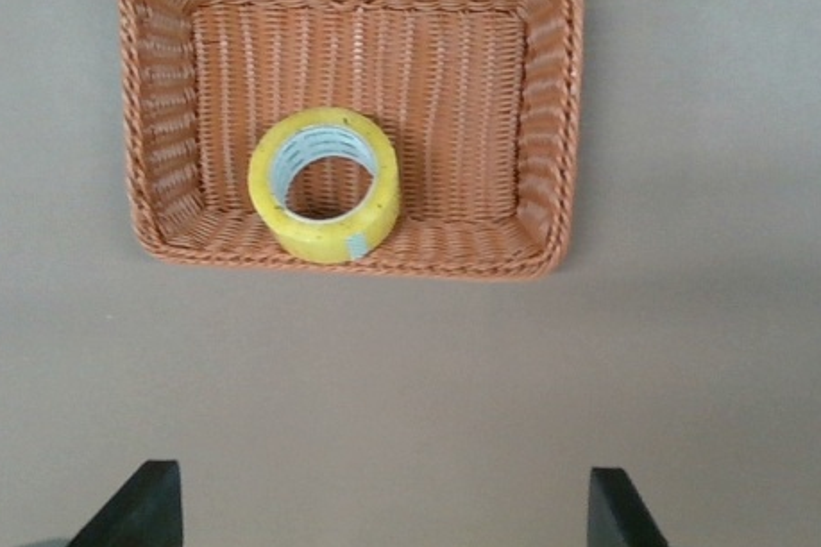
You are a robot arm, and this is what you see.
With the tape in the right hand and the basket located at (453,43) in the left, each pinched across its width, which hand has the larger gap between its fingers, left arm or right arm?
Left arm.
With a close-up lens at one fixed working distance, which of the basket located at (453,43) or the tape would take more scanning to image completely?
The basket.
